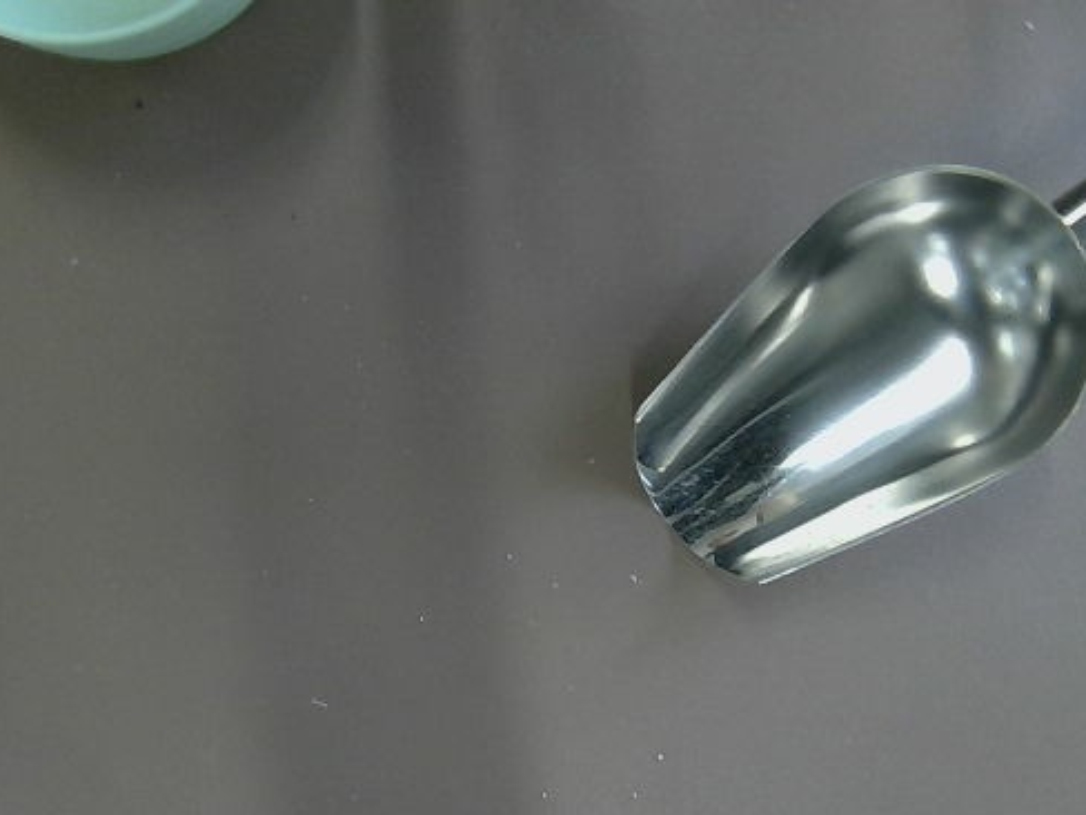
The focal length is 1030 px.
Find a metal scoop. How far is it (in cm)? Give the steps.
Position in the image: (913, 346)
Endpoints: (931, 168), (1060, 427)
Size in the image = √((1060 - 931)² + (427 - 168)²) = 289 px
Actual size ≈ 8.7 cm
Depth = focal length · actual size / size in the image = 1030 · 8.7 / 289 = 31.0 cm
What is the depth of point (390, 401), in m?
0.354
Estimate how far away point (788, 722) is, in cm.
35.4
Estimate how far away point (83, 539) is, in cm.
36.1
